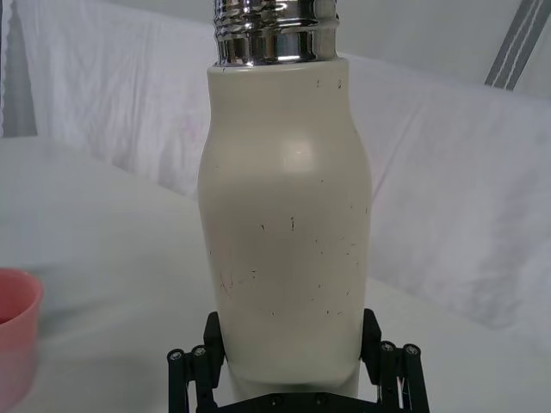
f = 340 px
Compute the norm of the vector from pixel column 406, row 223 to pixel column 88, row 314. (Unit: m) 0.444m
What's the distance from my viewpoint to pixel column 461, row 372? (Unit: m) 0.386m
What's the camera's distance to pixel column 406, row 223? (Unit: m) 0.530m
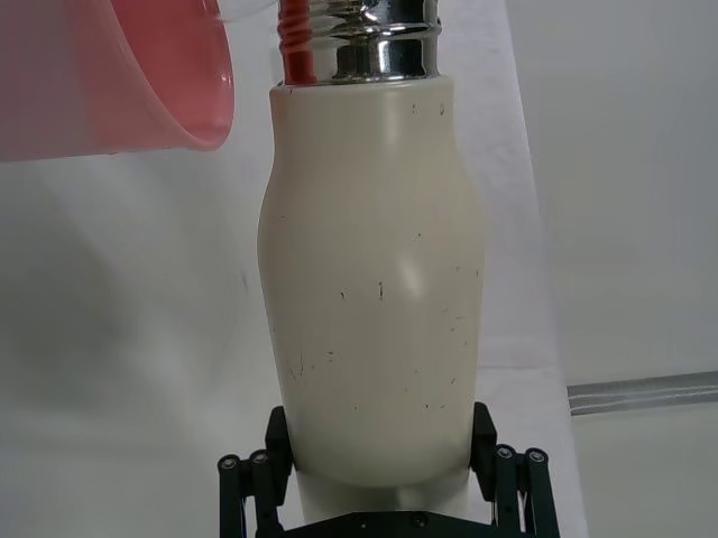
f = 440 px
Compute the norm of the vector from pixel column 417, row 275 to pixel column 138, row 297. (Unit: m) 0.153m
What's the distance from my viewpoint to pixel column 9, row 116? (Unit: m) 0.096m
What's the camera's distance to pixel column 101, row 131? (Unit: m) 0.104m
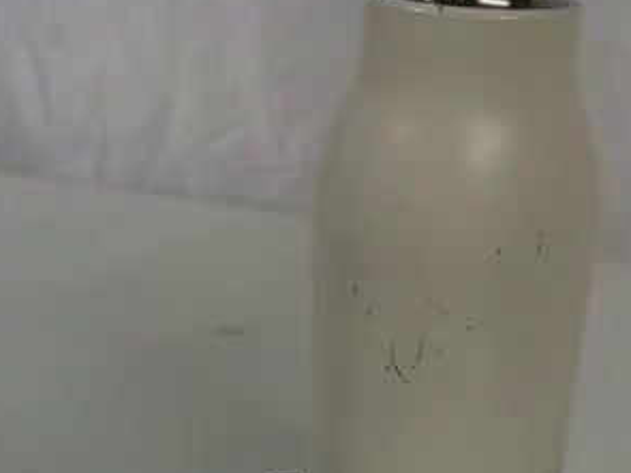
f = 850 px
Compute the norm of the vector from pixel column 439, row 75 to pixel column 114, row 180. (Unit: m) 0.574m
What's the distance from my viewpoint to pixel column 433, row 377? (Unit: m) 0.174m
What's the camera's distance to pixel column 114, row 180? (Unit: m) 0.705m
